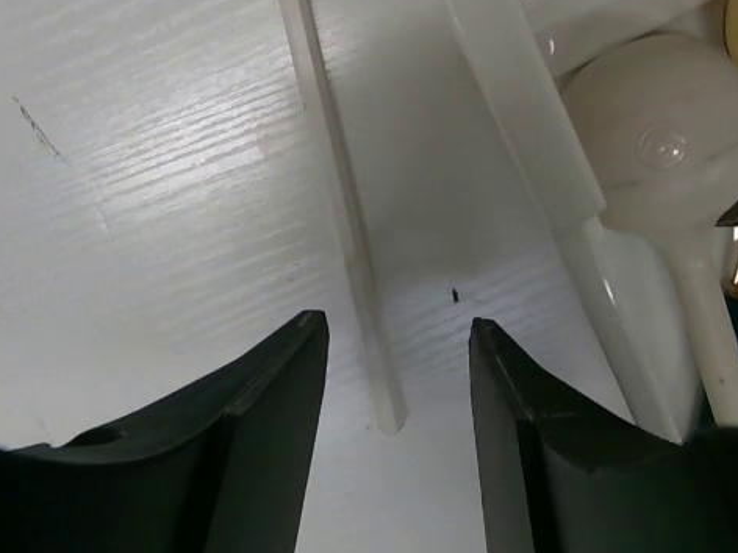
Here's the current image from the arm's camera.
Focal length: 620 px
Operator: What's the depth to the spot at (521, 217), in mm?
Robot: 163 mm
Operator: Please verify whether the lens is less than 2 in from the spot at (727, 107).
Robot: No
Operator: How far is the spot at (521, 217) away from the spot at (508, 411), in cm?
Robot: 8.6 cm
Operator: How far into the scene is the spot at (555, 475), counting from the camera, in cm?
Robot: 5.5 cm
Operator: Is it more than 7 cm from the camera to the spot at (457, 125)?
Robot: Yes
